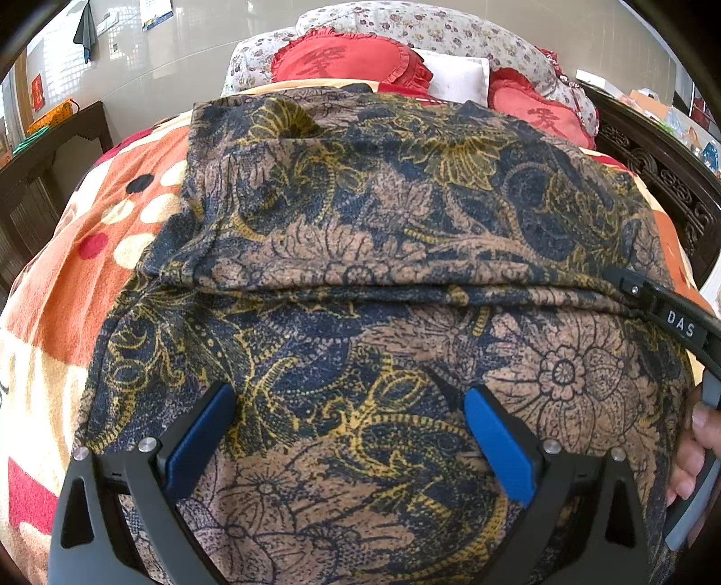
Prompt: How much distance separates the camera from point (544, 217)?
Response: approximately 14.4 centimetres

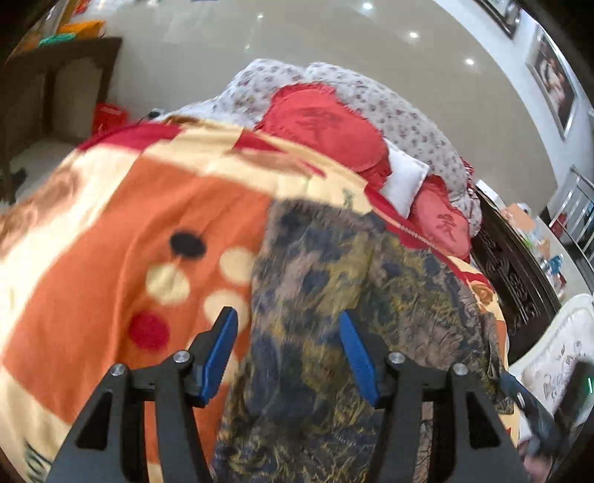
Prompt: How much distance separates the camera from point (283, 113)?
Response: approximately 59.5 centimetres

